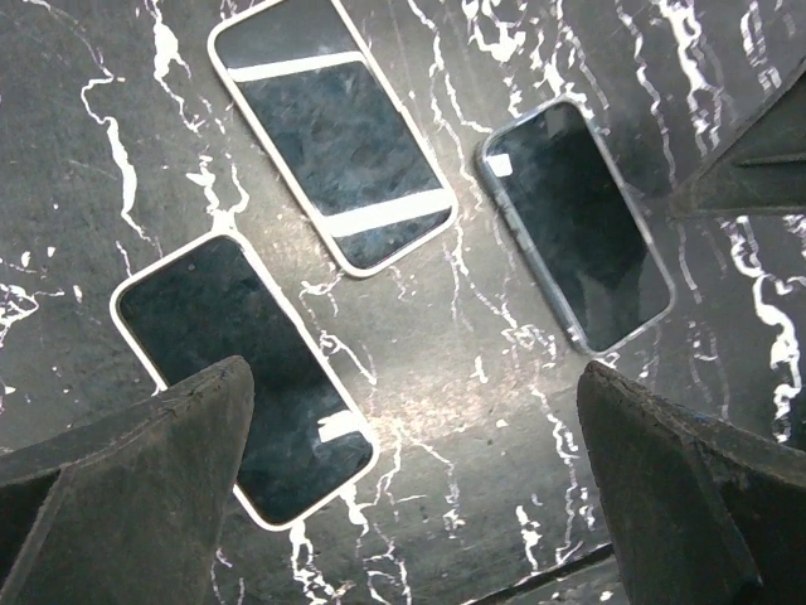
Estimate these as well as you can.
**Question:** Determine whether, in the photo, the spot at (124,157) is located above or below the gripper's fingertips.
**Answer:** Above

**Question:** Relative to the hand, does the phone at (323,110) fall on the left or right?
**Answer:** Left

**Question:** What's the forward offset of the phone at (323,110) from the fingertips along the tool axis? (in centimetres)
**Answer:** Around 18.5 cm

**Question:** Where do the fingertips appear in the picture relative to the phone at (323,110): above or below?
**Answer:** Below

